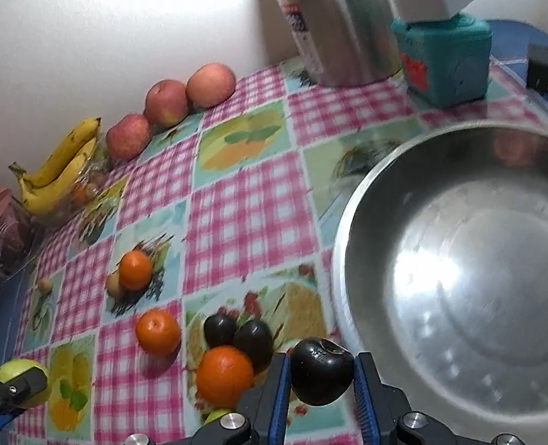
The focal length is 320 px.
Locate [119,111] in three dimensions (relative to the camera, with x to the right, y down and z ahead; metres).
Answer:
(-0.280, -0.210, 0.494)

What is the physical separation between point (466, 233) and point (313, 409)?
0.503ft

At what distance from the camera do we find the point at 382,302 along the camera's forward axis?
0.175m

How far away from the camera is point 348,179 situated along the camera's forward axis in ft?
0.830

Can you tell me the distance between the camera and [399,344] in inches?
6.17

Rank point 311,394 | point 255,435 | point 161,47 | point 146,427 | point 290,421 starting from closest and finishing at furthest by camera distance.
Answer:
point 255,435 → point 311,394 → point 290,421 → point 146,427 → point 161,47

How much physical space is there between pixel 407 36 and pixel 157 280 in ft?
1.059

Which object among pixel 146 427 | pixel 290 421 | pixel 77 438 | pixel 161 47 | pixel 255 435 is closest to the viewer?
pixel 255 435

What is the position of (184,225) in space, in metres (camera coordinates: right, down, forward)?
(-0.090, 0.001, 0.307)

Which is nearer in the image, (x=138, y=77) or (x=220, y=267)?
(x=220, y=267)

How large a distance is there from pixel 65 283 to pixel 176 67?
1.205 feet

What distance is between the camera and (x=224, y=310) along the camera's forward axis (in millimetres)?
228

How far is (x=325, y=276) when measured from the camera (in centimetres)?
21.0

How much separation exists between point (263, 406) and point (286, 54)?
0.503m

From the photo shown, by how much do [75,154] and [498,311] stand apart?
2.010 feet

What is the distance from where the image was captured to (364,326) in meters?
0.154

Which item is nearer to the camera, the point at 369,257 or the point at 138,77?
the point at 369,257

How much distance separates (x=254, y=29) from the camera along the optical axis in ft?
1.402

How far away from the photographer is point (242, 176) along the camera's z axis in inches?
12.36

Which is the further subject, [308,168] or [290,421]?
[308,168]

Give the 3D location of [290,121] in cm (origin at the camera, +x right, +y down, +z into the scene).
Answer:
(1.5, -11.3, 33.7)

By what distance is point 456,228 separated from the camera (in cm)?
18.9

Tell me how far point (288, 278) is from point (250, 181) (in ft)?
0.388
